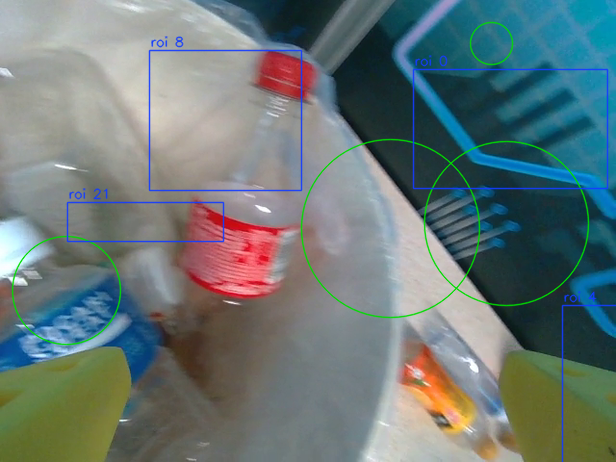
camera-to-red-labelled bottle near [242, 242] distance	19.3 centimeters
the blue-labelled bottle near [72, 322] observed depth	15.9 centimeters
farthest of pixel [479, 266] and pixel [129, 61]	pixel [479, 266]
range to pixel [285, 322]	25.8 centimeters
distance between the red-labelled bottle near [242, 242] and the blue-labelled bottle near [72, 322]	8.2 centimeters
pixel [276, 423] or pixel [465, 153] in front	pixel [276, 423]
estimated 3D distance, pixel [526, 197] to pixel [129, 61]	57.6 centimeters
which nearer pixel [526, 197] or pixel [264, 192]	pixel [264, 192]
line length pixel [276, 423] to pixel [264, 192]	13.2 centimeters
